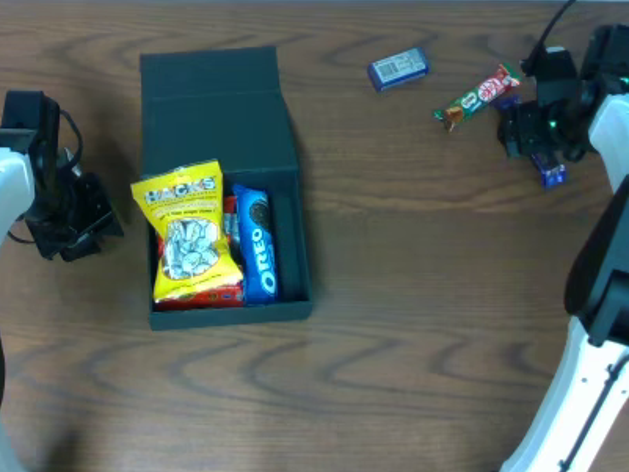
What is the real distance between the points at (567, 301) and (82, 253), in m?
0.530
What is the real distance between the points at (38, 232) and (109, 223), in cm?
8.4
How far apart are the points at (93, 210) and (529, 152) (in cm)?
55.0
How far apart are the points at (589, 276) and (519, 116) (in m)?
0.370
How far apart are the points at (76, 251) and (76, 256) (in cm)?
1.1
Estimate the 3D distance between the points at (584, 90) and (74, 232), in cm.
57.0
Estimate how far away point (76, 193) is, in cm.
80.5
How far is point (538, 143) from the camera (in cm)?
91.1
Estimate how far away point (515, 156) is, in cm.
93.7
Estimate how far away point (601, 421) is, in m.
0.627
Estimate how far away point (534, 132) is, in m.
0.909
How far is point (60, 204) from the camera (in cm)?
77.1
